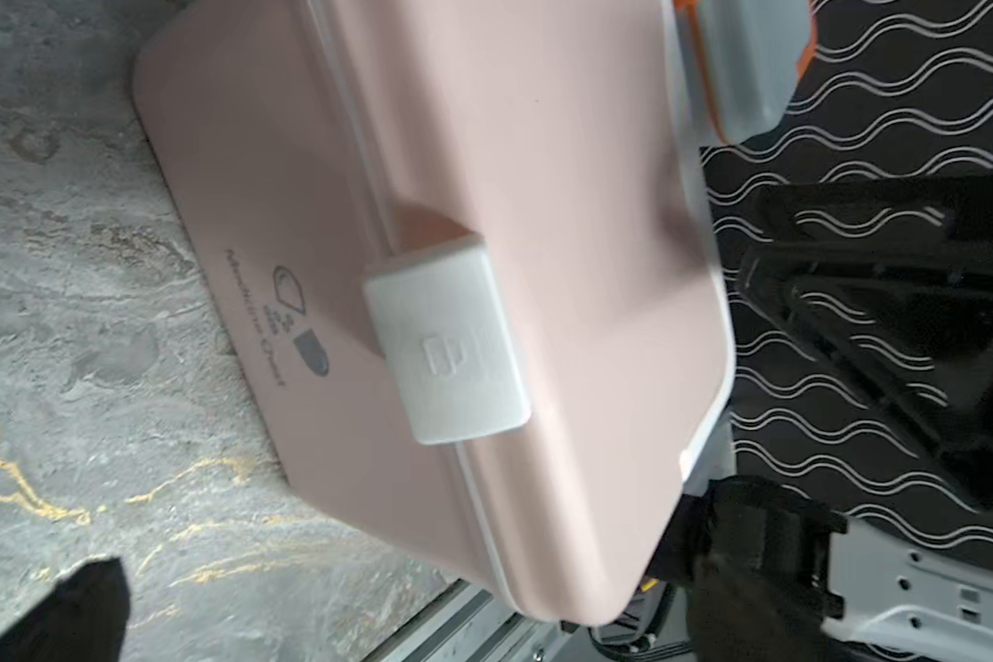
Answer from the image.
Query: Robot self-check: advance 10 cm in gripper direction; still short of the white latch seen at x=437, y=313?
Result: No.
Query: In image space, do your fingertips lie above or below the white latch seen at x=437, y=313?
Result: Below.
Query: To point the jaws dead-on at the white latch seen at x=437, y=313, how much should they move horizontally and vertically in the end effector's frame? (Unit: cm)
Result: 0.6 cm to the right, 0.9 cm up.
